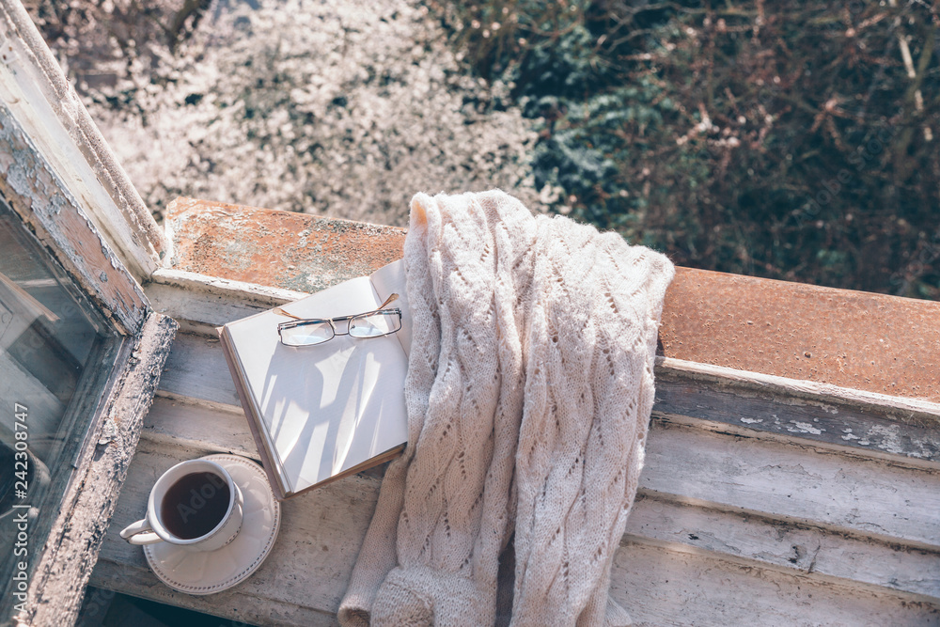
Tell me how far into the scene the open book at column 322, row 386 sits, measured from the camera. -> about 659 mm
Please check if the open book at column 322, row 386's width goes beyond 300 mm. -> no
how long the eyeglasses at column 329, row 325 is? -> about 127 mm
Measure longest side of the white ceramic cup at column 186, row 507. -> about 121 mm
330 mm of clearance, enough for the white saucer at column 230, row 554? -> yes
teleop here, will the white ceramic cup at column 186, row 507 fit between the pads at 130 mm open? -> yes
